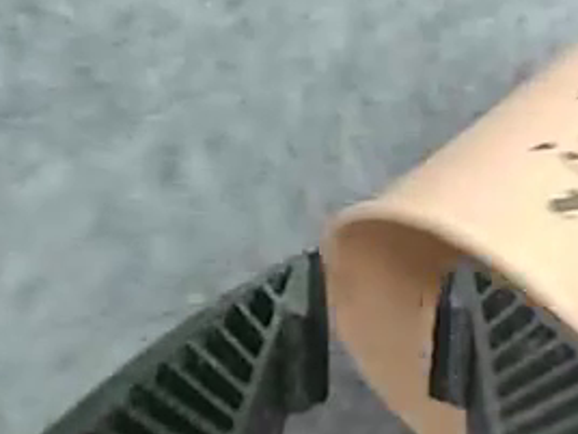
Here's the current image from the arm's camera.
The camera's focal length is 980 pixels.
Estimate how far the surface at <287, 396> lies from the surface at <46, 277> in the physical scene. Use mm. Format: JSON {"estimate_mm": 89}
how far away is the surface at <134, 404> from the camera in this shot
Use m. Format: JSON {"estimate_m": 0.105}
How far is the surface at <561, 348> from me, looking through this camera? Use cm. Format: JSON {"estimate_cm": 10.9}
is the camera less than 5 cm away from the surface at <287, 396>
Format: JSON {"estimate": false}
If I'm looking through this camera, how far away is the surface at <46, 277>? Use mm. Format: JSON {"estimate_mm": 198}
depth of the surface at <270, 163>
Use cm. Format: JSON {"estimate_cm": 22.2}
